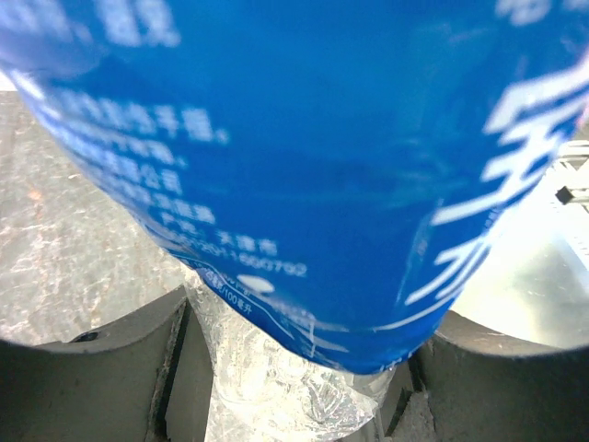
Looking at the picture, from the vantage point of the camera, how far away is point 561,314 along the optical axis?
1.674 ft

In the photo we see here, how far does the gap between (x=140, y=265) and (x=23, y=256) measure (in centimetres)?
15.4

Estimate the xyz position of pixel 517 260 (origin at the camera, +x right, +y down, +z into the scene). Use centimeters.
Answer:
(34.2, 5.9, 56.2)

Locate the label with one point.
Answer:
(304, 166)

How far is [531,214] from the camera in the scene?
24.72 inches

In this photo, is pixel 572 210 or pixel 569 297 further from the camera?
pixel 572 210

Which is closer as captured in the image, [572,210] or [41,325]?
[41,325]

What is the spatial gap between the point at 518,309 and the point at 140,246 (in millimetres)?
542

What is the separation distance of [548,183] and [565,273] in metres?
0.209

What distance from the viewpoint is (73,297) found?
0.451m

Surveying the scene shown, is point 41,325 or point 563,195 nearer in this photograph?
point 41,325

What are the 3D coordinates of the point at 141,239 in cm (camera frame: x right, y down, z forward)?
(-22.6, 2.5, 51.3)

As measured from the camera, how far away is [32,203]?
0.529 meters

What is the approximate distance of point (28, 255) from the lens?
0.479 meters

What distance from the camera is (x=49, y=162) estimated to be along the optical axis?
579mm

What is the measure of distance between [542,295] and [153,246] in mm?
570

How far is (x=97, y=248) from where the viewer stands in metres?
0.497

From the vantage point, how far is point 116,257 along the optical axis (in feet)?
1.612
